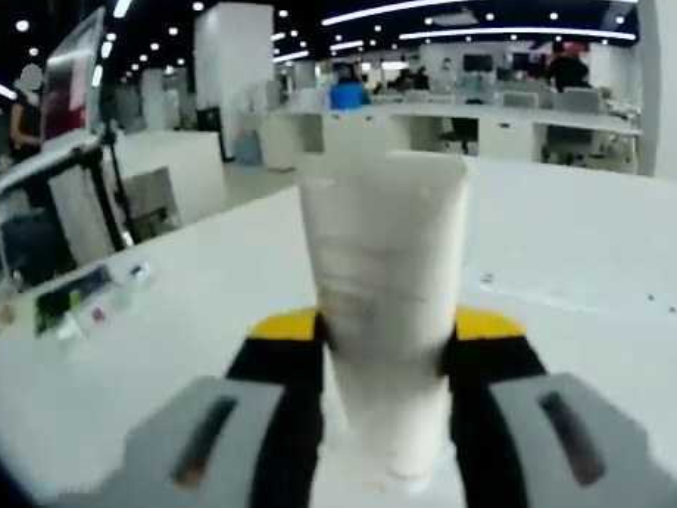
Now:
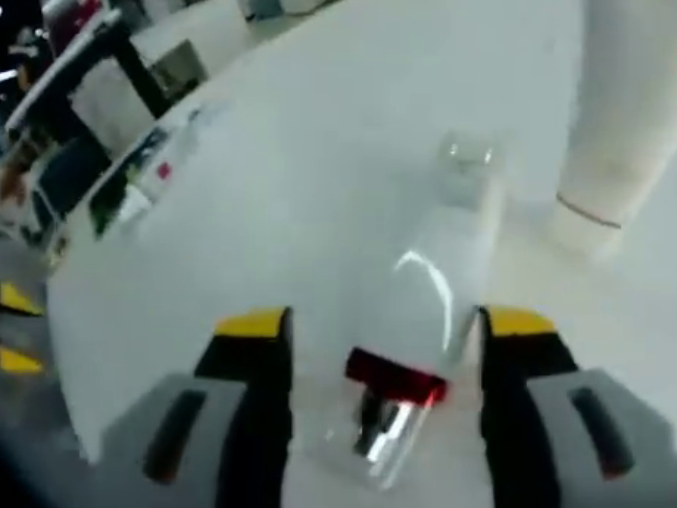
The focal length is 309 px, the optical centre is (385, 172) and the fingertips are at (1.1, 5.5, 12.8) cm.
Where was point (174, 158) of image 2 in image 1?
[108, 307]
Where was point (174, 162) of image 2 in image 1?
[107, 311]
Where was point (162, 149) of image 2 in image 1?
[100, 295]
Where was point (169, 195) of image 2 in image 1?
[100, 336]
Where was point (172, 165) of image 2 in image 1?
[106, 313]
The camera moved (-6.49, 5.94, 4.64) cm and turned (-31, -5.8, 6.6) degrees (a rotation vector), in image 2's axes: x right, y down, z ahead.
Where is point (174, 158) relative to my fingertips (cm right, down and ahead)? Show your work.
Match in image 1: (108, 307)
Lens distortion: too large to triangulate
Depth ≈ 25.6 cm
Right of the camera ≈ -21.1 cm
Down from the camera ≈ -1.4 cm
Offset = (right, down, depth) - fingertips = (-21.1, -1.4, 25.6) - (1.1, 5.5, 12.8) = (-22.2, -6.9, 12.8) cm
Would the fingertips close on that exact spot? no
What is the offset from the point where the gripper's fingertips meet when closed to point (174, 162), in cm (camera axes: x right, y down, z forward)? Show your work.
Match in image 1: (107, 311)
Lens distortion: too large to triangulate
Depth ≈ 25.7 cm
Right of the camera ≈ -21.2 cm
Down from the camera ≈ -1.0 cm
Offset = (right, down, depth) - fingertips = (-21.2, -1.0, 25.7) - (1.1, 5.5, 12.8) = (-22.3, -6.5, 12.9) cm
Would the fingertips close on that exact spot? no
